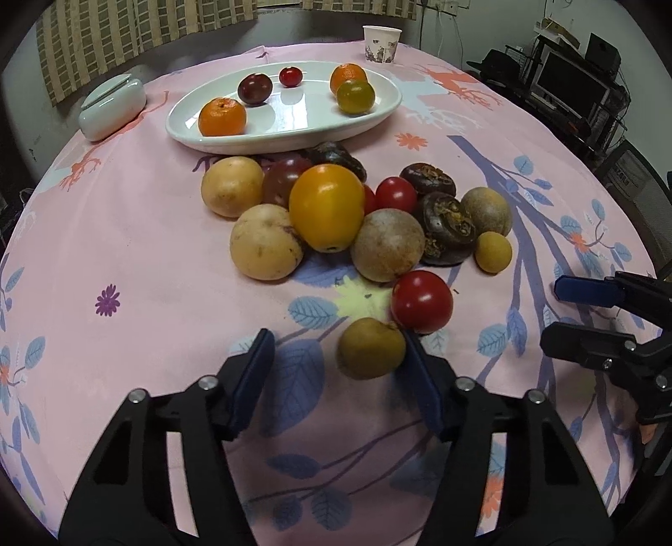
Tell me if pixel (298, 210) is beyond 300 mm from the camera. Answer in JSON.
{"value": false}

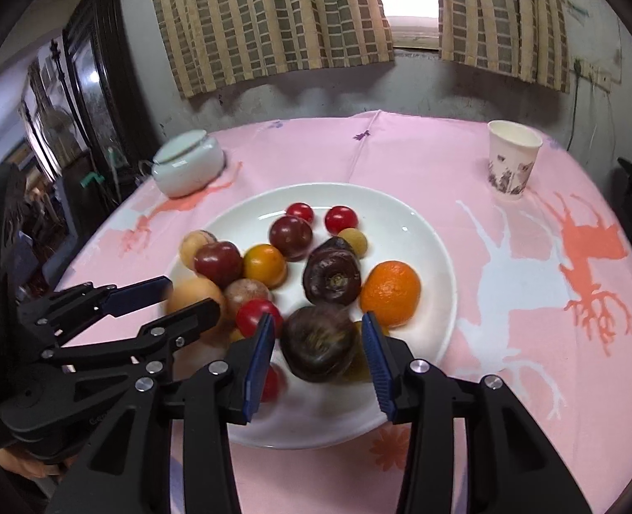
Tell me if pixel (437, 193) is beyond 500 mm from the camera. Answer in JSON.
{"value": false}

